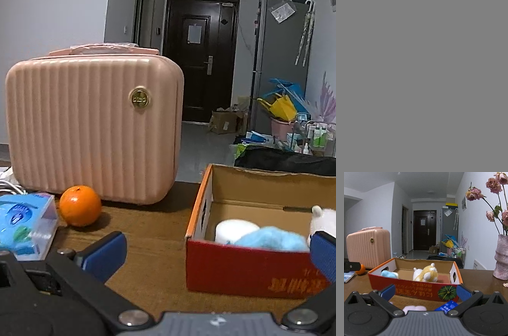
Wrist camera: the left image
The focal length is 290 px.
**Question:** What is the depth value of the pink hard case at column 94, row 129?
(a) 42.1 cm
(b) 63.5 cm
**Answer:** a

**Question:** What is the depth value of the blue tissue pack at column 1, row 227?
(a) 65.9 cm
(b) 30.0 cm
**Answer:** b

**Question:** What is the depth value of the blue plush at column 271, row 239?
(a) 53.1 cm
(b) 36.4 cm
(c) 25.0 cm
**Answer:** c

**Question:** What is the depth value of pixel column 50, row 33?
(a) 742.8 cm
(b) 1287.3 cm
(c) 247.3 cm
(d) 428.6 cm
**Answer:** c

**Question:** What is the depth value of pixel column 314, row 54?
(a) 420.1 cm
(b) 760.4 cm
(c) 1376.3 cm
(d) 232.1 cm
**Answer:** d

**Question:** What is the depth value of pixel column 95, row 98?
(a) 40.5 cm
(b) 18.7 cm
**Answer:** a

